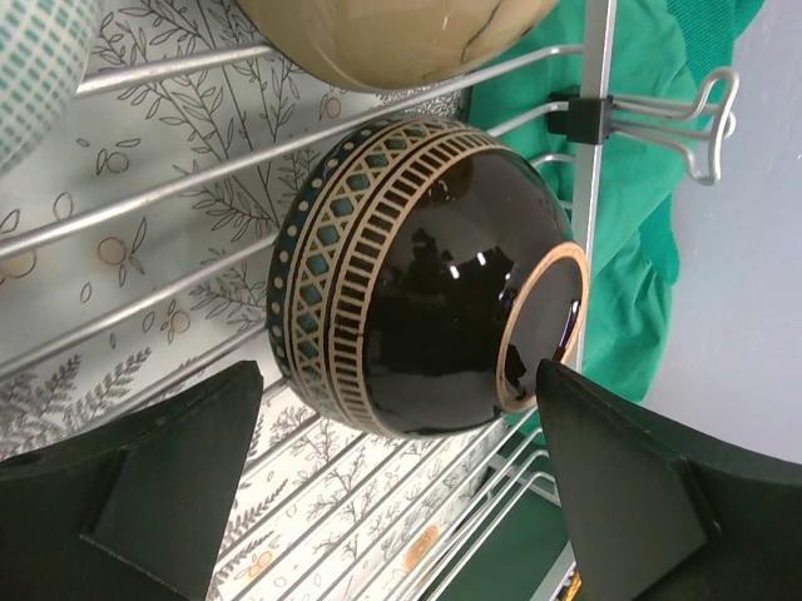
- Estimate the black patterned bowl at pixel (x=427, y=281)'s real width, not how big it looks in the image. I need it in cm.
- The black patterned bowl at pixel (x=427, y=281): about 9.6 centimetres.
